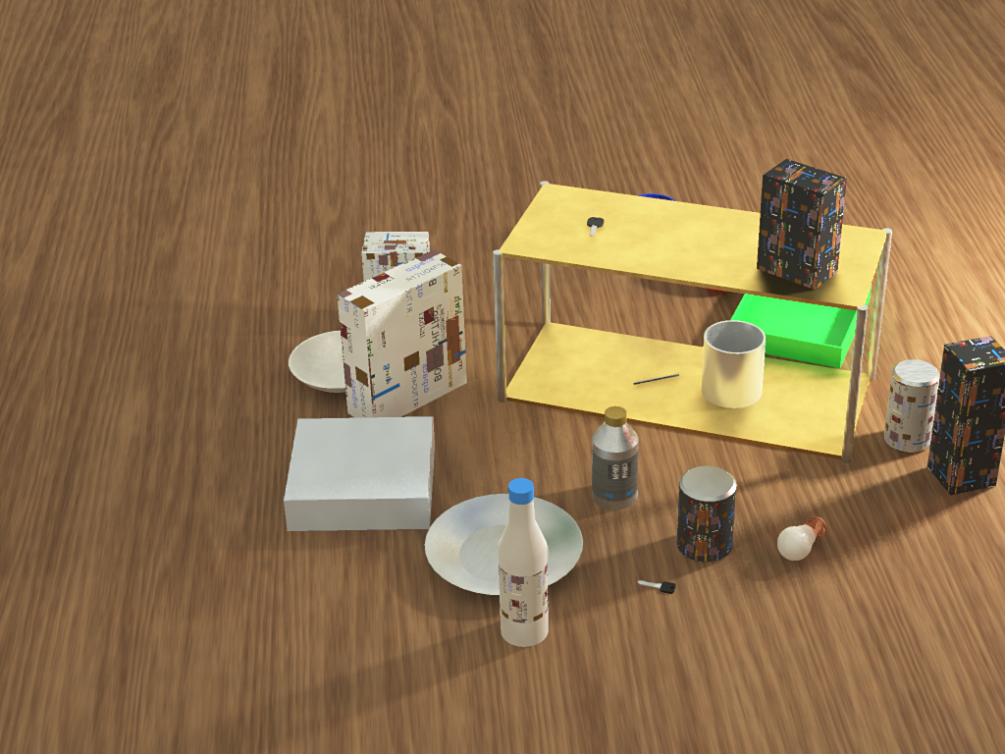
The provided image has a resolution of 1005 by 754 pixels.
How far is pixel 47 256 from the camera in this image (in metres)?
3.011

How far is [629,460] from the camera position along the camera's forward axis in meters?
2.353

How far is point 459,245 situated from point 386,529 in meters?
0.775

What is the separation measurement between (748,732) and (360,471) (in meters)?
0.662

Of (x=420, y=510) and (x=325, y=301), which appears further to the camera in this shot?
(x=325, y=301)

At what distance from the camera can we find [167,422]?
2591mm

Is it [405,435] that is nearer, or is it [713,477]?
[713,477]

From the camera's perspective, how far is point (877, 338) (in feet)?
8.511

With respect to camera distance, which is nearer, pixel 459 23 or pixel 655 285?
pixel 655 285

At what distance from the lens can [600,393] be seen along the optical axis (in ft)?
8.579

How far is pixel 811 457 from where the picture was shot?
248.0cm

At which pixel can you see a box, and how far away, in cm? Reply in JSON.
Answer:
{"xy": [403, 337], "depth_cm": 251.9}

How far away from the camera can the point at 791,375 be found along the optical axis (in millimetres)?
2641

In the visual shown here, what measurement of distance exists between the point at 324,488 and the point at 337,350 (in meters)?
0.412

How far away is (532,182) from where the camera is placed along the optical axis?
3.194 metres

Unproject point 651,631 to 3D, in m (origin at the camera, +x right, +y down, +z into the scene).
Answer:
(0.187, 0.321, 2.189)

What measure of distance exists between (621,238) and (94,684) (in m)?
0.959

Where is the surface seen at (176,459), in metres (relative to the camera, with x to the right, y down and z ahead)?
(-0.472, 0.120, 2.514)
